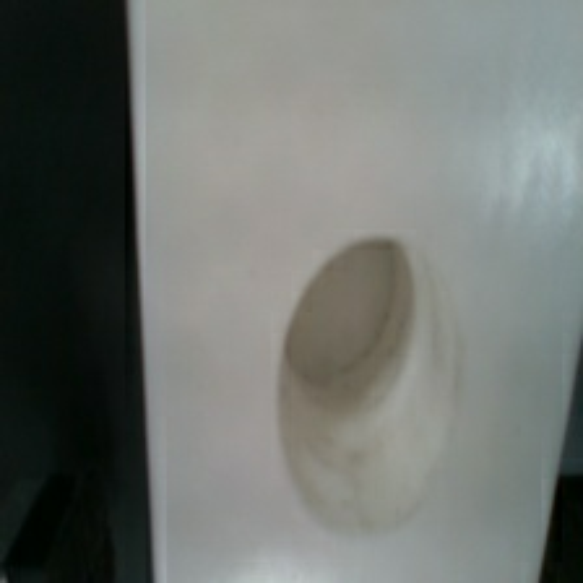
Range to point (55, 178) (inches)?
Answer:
3.0
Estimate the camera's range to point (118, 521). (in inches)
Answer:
3.6
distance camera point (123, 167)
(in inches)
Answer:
3.1
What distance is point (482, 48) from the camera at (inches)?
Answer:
3.1
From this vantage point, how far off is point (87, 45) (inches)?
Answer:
2.9
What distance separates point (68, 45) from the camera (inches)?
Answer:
2.9
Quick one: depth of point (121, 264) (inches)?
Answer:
3.2
